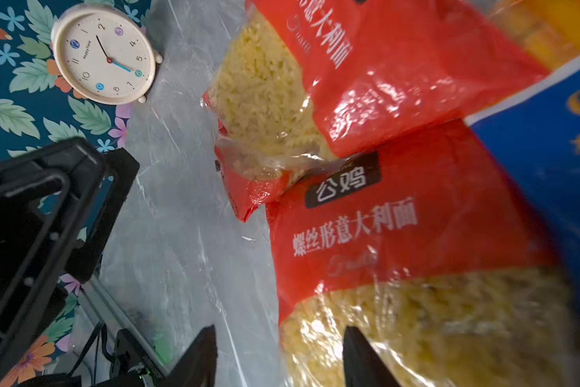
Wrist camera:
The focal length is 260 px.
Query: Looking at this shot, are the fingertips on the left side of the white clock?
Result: No
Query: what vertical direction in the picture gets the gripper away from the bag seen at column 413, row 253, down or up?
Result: Down
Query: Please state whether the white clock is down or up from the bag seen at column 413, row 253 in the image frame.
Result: Up
